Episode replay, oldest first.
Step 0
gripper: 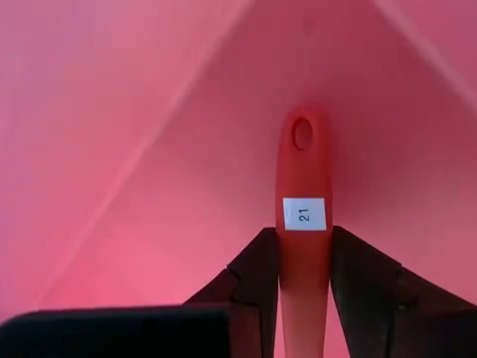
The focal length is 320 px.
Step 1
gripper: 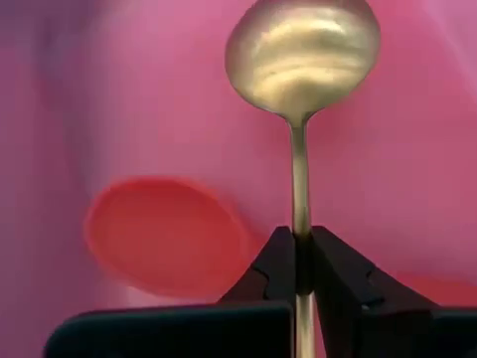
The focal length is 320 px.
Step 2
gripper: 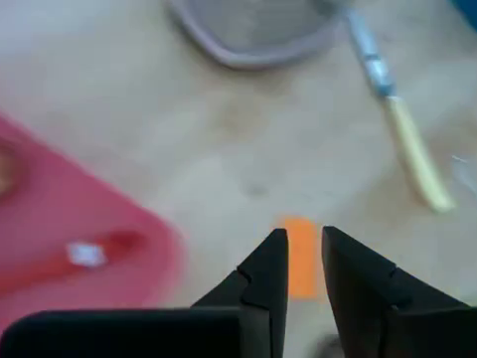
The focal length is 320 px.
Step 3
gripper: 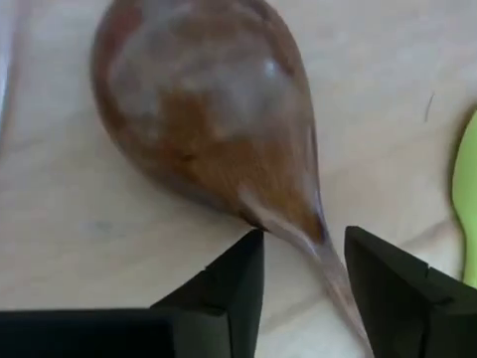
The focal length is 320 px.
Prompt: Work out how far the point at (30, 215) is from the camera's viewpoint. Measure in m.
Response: 0.10

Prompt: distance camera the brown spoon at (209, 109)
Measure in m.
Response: 0.10

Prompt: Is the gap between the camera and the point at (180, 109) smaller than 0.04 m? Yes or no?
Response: No

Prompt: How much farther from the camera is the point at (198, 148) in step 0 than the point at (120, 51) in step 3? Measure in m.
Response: 0.03

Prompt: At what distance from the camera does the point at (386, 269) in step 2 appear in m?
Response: 0.07

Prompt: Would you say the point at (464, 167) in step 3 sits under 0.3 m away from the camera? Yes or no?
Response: Yes

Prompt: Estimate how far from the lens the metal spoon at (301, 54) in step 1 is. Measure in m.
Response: 0.11

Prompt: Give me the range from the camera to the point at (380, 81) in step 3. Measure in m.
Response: 0.12

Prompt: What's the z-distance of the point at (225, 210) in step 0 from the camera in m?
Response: 0.13

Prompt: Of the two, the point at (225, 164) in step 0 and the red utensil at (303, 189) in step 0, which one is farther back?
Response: point at (225, 164) in step 0

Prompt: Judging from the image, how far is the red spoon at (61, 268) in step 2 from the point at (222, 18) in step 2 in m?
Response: 0.20

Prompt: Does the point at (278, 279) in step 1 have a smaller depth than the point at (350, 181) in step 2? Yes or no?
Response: Yes

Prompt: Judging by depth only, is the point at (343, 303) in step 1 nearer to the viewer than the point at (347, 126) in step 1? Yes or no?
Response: Yes

